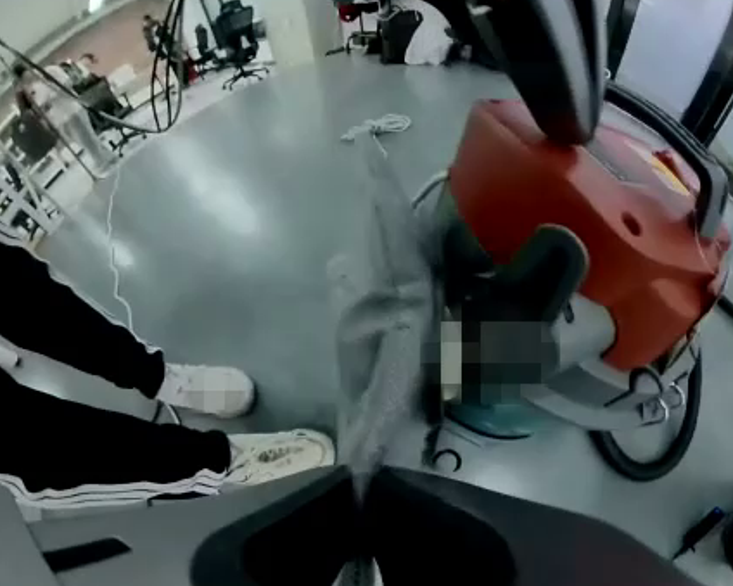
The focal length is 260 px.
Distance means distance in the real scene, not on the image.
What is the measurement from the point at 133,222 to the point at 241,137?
0.559 meters

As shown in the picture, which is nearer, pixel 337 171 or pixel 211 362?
pixel 211 362

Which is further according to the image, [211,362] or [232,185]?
[232,185]

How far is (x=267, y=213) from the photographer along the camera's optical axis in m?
0.751

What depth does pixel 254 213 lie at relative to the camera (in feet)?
2.471

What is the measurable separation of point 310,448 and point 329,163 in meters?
0.866

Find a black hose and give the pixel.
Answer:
(676,453)

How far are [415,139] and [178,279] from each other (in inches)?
37.11

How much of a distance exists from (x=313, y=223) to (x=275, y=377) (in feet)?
1.410

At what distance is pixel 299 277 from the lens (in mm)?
631

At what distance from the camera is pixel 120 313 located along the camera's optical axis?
1.905 ft

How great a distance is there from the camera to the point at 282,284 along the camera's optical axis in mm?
621

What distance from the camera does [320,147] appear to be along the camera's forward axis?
938 mm

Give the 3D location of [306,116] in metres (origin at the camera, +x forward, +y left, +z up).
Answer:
(1.097, 0.261, 0.808)

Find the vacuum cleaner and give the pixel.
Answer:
(597, 218)

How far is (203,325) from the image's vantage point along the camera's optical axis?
0.563 m

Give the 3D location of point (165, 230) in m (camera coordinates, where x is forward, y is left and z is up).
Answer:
(0.736, 0.651, 0.224)

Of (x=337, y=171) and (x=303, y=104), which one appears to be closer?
(x=337, y=171)

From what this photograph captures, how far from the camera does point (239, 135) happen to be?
1025 mm
